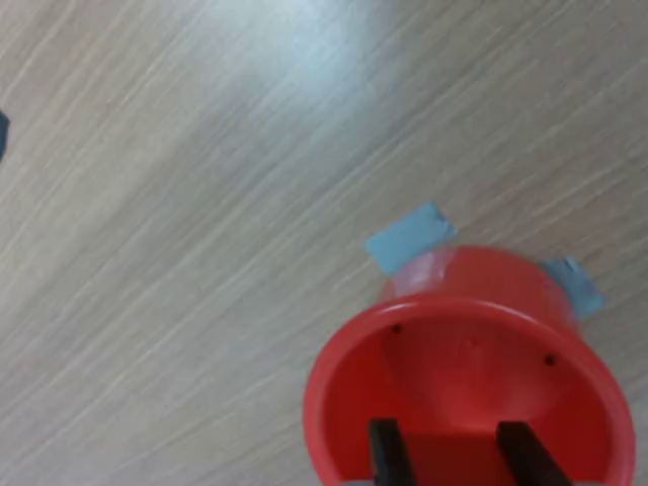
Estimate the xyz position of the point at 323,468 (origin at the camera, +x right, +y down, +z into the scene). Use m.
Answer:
(0.000, 0.072, 0.202)

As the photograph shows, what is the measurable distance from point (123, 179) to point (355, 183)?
0.105 meters

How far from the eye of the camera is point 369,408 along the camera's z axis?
231 millimetres

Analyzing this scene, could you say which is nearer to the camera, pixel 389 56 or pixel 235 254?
pixel 389 56

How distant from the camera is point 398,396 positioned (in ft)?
0.822

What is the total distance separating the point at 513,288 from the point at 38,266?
22.4cm

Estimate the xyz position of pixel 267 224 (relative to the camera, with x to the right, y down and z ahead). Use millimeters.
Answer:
(-23, -9, 259)

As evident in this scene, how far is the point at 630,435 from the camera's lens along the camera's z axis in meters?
0.169

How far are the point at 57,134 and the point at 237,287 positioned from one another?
0.103 m

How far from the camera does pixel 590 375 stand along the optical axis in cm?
16.6

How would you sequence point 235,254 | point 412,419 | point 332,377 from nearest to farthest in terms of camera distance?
point 332,377 < point 412,419 < point 235,254

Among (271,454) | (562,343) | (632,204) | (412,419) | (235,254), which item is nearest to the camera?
(562,343)

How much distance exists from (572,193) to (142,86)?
17.2 centimetres

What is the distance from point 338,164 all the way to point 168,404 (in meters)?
0.152

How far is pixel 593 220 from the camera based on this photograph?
22.2 centimetres

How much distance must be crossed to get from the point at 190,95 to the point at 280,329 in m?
0.107

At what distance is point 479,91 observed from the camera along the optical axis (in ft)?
0.719

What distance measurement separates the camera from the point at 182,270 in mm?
279

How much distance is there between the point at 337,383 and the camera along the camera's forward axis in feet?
0.663

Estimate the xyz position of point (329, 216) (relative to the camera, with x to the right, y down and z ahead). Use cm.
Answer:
(0.3, -1.2, 25.0)

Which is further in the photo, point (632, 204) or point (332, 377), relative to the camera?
point (632, 204)

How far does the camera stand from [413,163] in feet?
0.767

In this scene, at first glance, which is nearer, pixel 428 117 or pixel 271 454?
pixel 428 117
